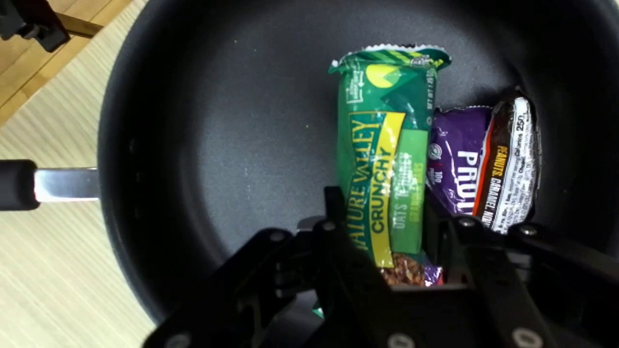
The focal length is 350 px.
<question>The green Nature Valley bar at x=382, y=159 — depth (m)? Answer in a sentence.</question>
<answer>I'd estimate 0.147 meters.</answer>
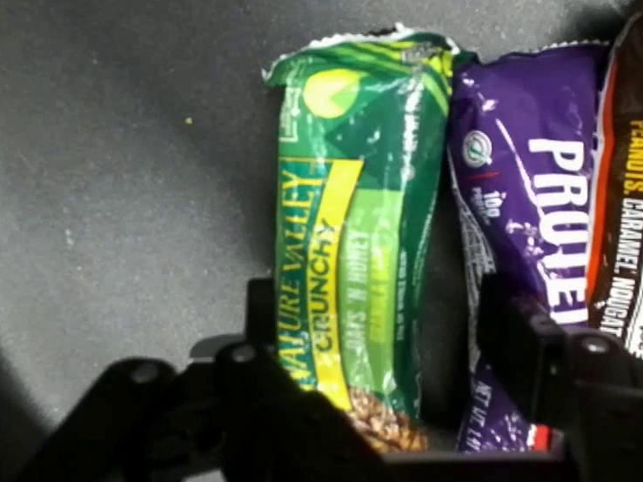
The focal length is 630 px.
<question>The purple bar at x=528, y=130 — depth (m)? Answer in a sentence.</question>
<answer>I'd estimate 0.161 meters.</answer>
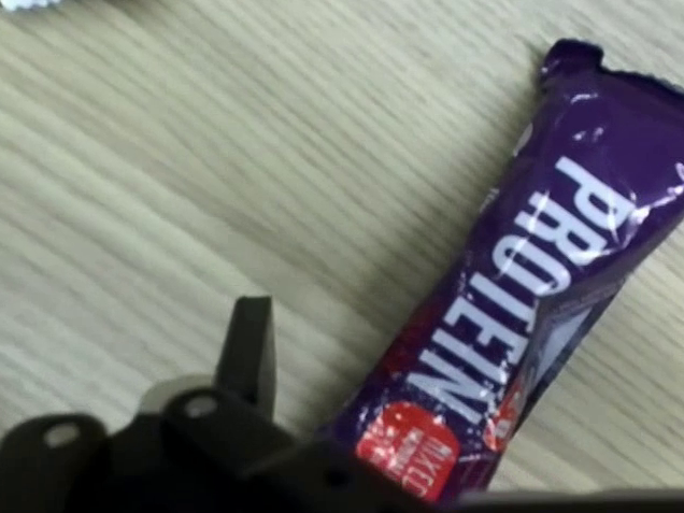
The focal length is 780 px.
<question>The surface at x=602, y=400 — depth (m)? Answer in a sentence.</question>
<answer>I'd estimate 0.195 meters.</answer>
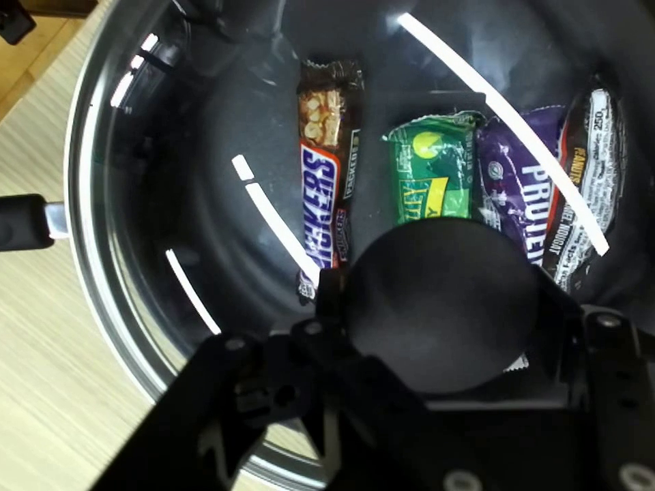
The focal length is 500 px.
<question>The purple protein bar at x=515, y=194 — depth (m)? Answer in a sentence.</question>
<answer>I'd estimate 0.243 meters.</answer>
